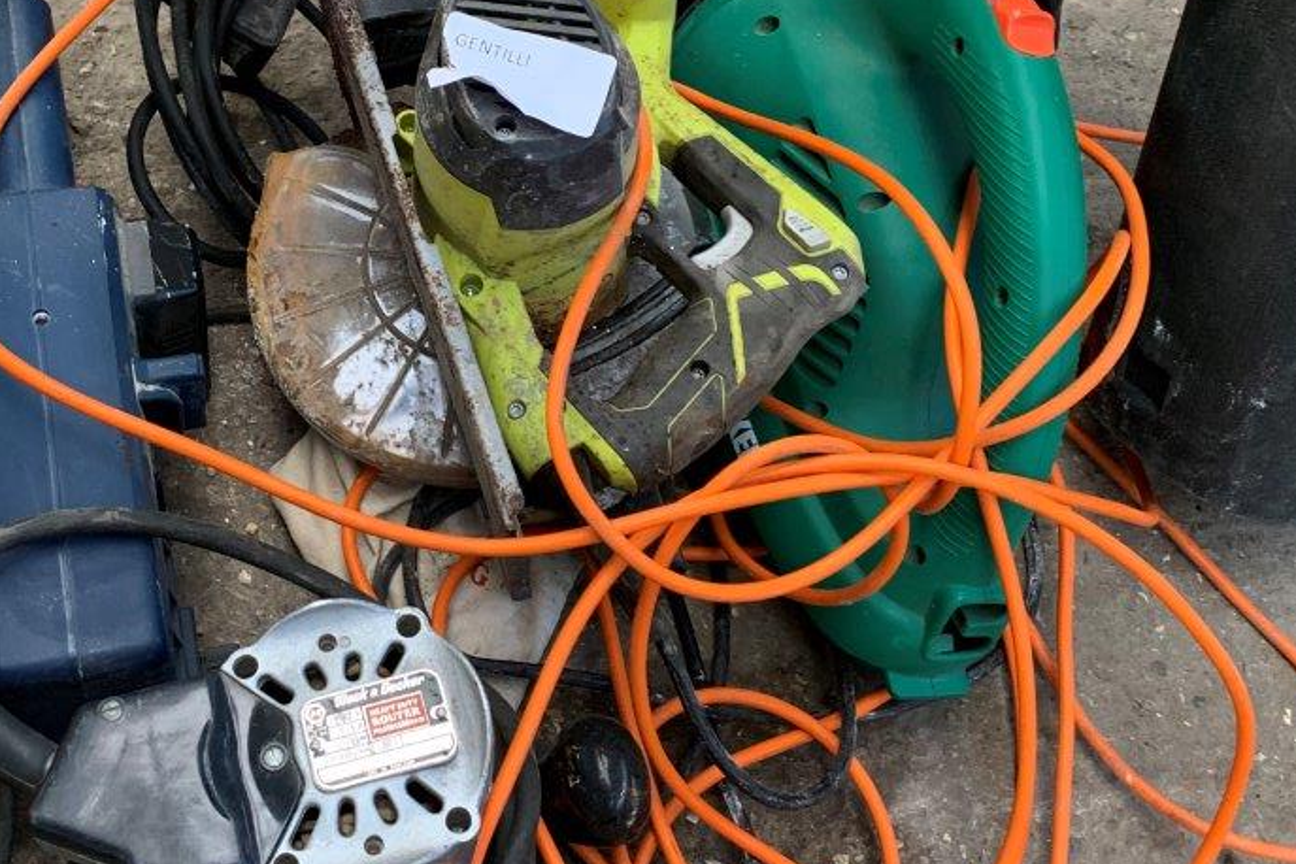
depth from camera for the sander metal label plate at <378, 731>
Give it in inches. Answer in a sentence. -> The z-distance from the camera to the sander metal label plate at <378, 731> is 32.1 in.
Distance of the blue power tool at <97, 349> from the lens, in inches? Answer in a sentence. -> Seen from the camera, the blue power tool at <97, 349> lies at a depth of 37.1 in.
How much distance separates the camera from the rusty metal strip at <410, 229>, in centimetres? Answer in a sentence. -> Looking through the camera, the rusty metal strip at <410, 229> is about 96.4 cm away.
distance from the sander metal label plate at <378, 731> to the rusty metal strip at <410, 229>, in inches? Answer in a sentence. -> The real-world distance between the sander metal label plate at <378, 731> and the rusty metal strip at <410, 229> is approximately 8.9 in.
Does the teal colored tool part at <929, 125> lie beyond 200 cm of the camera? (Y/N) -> N
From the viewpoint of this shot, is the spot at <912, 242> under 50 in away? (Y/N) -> Y
